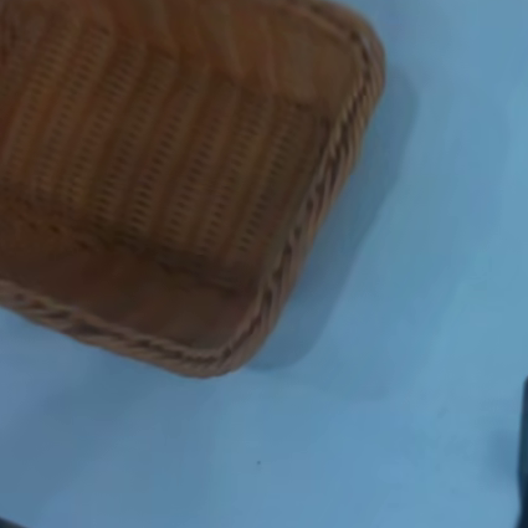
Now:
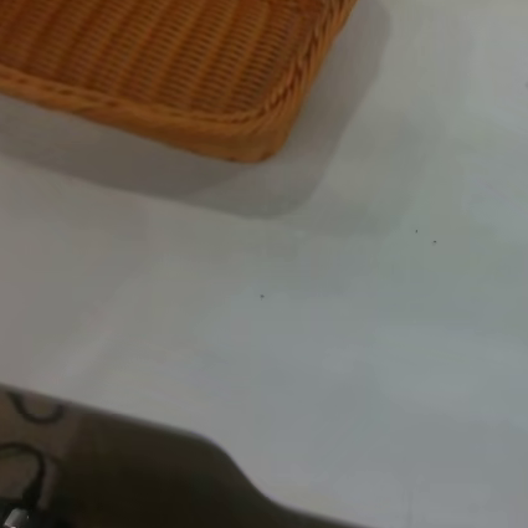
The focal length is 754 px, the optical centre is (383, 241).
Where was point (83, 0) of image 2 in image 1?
[70, 98]
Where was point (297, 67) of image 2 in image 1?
[266, 289]
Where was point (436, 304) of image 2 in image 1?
[438, 489]
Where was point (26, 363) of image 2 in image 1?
[49, 515]
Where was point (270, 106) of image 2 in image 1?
[235, 344]
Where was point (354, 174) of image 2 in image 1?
[360, 322]
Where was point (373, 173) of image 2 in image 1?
[380, 321]
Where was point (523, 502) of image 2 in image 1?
out of view
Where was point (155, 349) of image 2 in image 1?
[161, 513]
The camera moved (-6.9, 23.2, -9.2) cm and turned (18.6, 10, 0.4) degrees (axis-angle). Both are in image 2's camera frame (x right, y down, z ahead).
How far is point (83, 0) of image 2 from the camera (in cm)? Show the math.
Match in image 1: (70, 98)
Lens distortion: small
Corrected for the turn = (70, 98) rotated by (-18.6, -10, -0.4) degrees = (-96, 347)
Parallax in y = 347 - 0 = 347 px
Pixels from centre = 347 - 241 = 106 px
Depth = (focal length · move down - pixels from centre · move ahead) / parallax = (754 · 23.2 - 106 · (-9.2)) / 347 = (17492.8 - (-975.2)) / 347 = 18468 / 347 = 53.2 cm
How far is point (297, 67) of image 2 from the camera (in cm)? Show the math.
Match in image 1: (266, 289)
Lens distortion: small
Corrected for the turn = (266, 289) rotated by (-18.6, -10, -0.4) degrees = (111, 560)
Parallax in y = 560 - 67 = 493 px
Pixels from centre = 560 - 241 = 319 px
Depth = (focal length · move down - pixels from centre · move ahead) / parallax = (754 · 23.2 - 319 · (-9.2)) / 493 = (17492.8 - (-2934.8)) / 493 = 20427.6 / 493 = 41.4 cm
